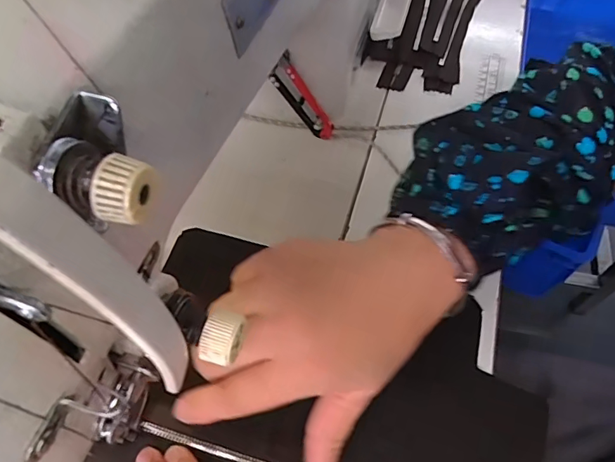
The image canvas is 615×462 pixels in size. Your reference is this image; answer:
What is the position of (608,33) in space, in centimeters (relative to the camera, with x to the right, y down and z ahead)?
(58.0, -38.1, 91.0)

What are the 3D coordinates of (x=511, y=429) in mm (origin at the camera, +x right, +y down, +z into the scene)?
(121, 118, 279)

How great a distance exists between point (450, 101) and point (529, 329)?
80.6 cm

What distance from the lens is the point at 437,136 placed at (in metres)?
0.29

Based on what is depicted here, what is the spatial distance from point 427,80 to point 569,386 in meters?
0.32

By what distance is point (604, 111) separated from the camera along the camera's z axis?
29.1 cm

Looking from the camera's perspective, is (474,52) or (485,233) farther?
(474,52)

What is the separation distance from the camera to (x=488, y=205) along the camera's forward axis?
0.837 ft

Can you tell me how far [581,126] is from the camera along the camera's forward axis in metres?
0.28

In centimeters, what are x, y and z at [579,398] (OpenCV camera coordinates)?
(24.9, 15.3, 43.1)

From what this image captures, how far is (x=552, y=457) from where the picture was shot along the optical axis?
0.39 metres

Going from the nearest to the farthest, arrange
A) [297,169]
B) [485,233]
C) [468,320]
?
[485,233] → [468,320] → [297,169]

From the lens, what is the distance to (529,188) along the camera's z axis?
251 millimetres

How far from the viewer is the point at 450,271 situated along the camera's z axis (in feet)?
0.81

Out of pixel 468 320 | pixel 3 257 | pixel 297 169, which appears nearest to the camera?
pixel 3 257

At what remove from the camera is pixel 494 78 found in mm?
429

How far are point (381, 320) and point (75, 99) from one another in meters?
0.17

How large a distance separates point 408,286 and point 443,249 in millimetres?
30

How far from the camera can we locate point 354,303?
229 mm

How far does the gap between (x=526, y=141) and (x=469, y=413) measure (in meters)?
0.16

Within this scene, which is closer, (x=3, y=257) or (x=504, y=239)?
(x=3, y=257)

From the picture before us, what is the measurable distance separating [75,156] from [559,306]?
1.16 meters

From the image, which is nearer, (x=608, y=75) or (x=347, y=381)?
(x=347, y=381)
